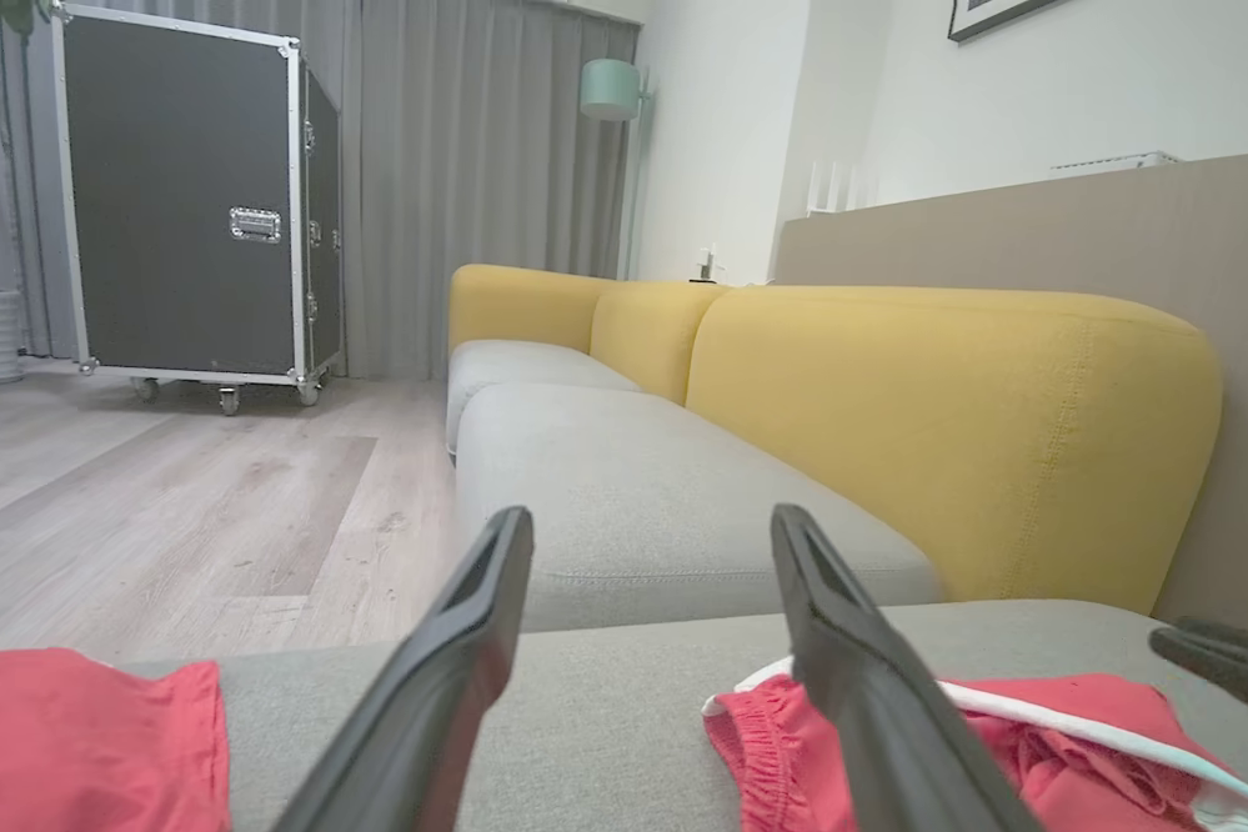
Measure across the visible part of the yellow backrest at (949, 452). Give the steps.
Actual size ≈ 41.4 cm
Opposite edges: (941, 577), (961, 290)
Size in the image = √((961 − 941)² + (577 − 290)²) = 288 px
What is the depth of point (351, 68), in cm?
292.4
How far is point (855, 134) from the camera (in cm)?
184.5
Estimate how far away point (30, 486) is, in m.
1.413
